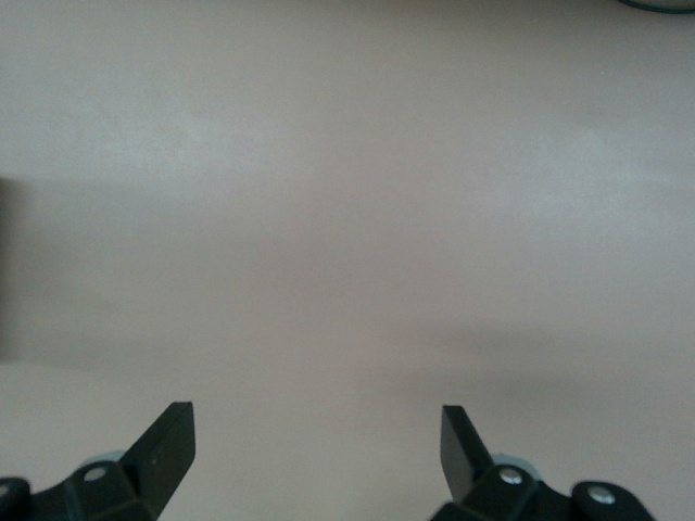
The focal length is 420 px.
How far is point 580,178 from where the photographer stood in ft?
1.867

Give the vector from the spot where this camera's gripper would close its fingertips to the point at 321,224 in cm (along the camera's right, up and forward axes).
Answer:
(-2.7, 11.1, 40.2)

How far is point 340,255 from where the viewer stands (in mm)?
570

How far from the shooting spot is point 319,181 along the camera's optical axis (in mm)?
560

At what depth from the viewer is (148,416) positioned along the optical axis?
0.586 m

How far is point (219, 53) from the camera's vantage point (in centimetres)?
53.9

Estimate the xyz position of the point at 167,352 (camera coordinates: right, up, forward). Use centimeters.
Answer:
(-25.2, -12.4, 57.7)

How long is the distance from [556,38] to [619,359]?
453 millimetres

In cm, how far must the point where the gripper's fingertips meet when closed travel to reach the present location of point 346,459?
49.1

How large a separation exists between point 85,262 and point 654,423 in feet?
2.747

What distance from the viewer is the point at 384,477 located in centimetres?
60.5

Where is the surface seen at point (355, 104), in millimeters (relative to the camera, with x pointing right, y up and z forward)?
(7, 207, 550)

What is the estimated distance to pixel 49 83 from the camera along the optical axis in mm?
537

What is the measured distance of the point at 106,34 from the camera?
53.2 cm

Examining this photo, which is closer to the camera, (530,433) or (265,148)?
(265,148)

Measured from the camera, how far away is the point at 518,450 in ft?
1.989

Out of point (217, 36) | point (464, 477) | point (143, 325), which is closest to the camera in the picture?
point (464, 477)

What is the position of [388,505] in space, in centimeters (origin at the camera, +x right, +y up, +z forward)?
(5.5, -35.6, 61.0)

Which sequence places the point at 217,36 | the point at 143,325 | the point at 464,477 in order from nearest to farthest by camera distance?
the point at 464,477 < the point at 217,36 < the point at 143,325

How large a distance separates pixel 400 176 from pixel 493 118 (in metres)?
0.146

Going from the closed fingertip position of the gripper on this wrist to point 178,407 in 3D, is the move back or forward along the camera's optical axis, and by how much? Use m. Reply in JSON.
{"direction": "back", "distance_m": 0.023}

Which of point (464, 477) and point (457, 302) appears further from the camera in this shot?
point (457, 302)

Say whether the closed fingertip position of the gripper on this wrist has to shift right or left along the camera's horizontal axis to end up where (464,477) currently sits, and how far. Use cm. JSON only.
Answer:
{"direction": "right", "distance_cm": 4.4}

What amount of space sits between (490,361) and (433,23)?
1.520 ft

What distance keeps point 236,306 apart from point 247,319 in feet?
0.076

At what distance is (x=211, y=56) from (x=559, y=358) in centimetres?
62.7

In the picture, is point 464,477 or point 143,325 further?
point 143,325
